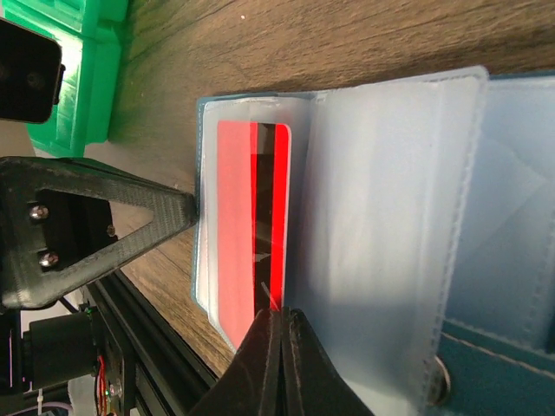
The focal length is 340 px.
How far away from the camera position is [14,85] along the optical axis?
6.09 inches

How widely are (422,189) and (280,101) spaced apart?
0.166 ft

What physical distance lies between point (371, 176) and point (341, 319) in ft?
0.117

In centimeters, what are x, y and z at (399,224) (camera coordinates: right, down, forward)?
(2.5, 0.3, 6.8)

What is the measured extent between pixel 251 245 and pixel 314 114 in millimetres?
44

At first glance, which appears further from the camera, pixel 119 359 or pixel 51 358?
pixel 51 358

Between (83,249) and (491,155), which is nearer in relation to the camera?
(491,155)

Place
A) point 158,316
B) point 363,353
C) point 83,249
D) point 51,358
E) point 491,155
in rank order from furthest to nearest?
1. point 51,358
2. point 158,316
3. point 83,249
4. point 363,353
5. point 491,155

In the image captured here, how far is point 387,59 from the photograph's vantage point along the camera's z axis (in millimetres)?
90

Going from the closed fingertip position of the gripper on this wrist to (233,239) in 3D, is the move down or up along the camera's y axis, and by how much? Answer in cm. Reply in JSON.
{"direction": "up", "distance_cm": 2.3}

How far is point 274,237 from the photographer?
0.308 ft

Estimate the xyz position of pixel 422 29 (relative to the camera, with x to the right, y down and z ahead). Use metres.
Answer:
(0.036, -0.044, 0.082)

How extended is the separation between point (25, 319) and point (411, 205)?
37.9 cm

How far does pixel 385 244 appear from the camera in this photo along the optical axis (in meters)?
0.070

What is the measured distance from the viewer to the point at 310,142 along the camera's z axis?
0.089 m

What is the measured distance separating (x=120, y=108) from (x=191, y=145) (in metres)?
0.150

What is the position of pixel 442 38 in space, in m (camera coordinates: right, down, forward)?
(0.039, -0.040, 0.078)

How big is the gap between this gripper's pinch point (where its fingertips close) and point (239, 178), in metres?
0.049

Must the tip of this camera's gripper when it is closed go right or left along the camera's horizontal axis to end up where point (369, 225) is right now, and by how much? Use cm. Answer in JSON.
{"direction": "right", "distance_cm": 1.9}

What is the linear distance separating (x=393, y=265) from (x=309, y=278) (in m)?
0.028

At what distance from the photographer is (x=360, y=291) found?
0.252ft

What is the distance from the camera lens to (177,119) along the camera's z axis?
20.1 cm

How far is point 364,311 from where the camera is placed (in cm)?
7.6

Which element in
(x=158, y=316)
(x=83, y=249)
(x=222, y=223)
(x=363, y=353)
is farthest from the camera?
(x=158, y=316)

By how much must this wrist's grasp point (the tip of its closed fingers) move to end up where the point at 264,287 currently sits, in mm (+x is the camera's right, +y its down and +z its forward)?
(-5, -11, 5)

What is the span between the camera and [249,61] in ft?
0.459
